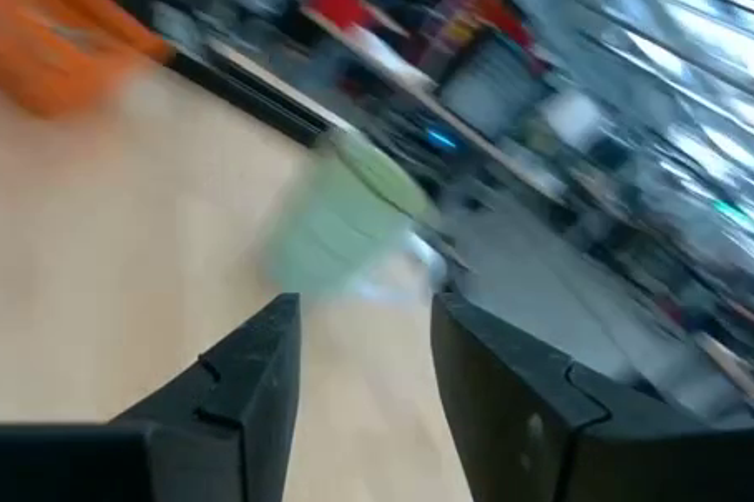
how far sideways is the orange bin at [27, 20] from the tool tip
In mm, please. 175mm left
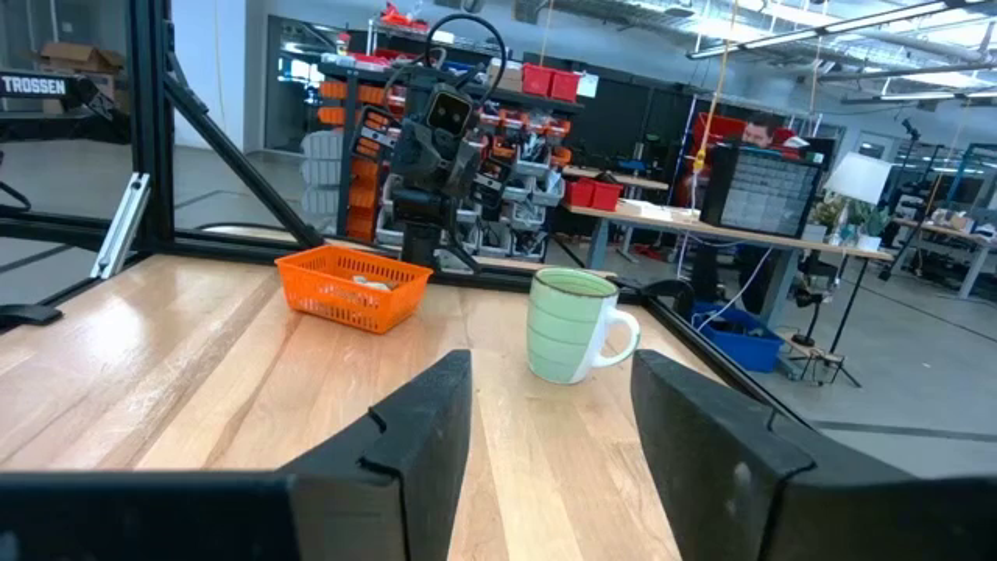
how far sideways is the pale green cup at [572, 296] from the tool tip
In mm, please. 56mm right
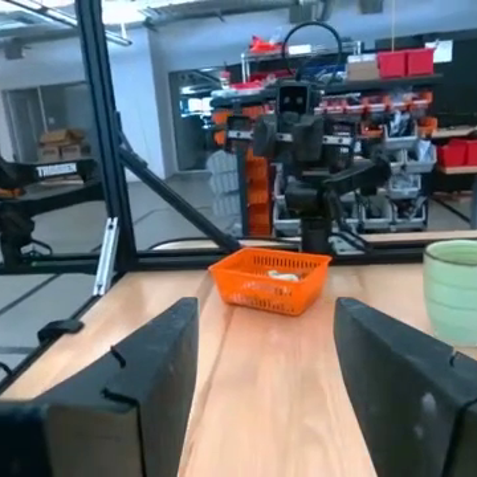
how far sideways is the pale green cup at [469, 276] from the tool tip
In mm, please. 240mm right
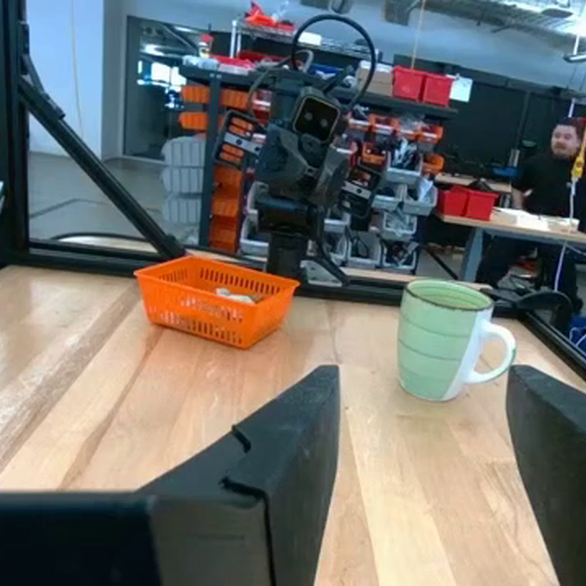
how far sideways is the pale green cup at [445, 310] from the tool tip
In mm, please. 56mm right
